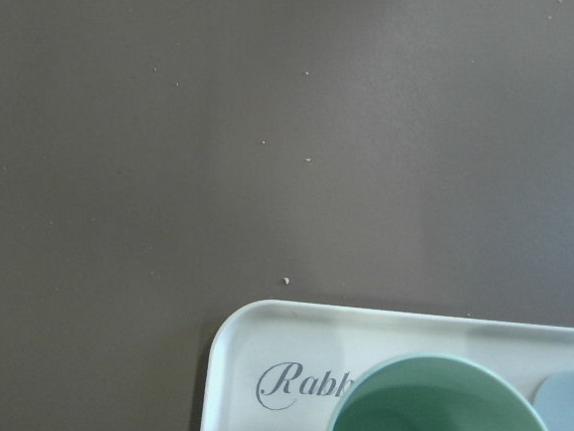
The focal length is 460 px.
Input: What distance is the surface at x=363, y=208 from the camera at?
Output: Its depth is about 303 mm.
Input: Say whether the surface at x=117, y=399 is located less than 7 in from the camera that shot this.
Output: Nope.
